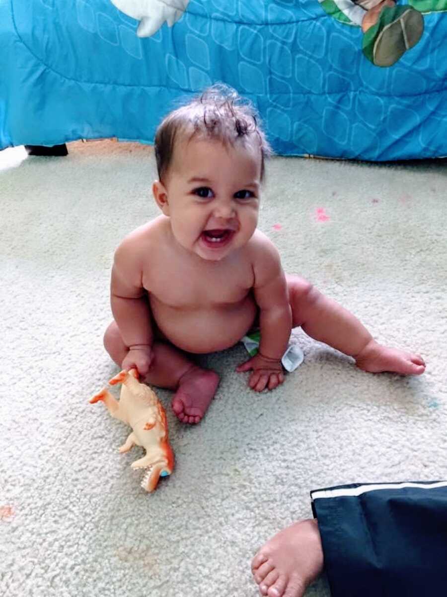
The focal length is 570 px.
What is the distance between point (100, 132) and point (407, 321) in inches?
35.3

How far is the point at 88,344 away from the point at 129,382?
198 millimetres

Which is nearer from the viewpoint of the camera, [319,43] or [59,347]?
[59,347]

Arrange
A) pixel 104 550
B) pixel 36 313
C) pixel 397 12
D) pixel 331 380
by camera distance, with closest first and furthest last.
pixel 104 550 < pixel 331 380 < pixel 36 313 < pixel 397 12

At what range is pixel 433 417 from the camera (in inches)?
28.5

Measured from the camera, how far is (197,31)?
1246 millimetres

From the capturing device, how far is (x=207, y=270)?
713mm

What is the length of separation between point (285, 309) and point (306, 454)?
0.19 metres

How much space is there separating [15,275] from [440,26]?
3.16 feet

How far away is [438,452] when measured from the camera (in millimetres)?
679

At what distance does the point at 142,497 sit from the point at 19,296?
0.47 metres

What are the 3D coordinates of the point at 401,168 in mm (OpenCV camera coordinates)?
(407, -297, 1298)

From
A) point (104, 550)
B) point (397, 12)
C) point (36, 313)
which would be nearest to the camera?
point (104, 550)

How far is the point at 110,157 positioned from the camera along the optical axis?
4.73 ft

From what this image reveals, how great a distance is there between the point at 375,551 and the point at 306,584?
8cm

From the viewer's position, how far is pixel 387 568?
20.2 inches

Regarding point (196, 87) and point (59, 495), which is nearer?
point (59, 495)

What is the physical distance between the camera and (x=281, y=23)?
1.21 m

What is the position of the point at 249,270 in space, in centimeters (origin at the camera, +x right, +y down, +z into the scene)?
(3, -4, 72)

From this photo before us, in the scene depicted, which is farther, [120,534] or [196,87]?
[196,87]

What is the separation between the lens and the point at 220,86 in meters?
1.23

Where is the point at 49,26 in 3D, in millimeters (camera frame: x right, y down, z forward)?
(-397, -620, 1297)

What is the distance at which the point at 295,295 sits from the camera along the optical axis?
0.79 m
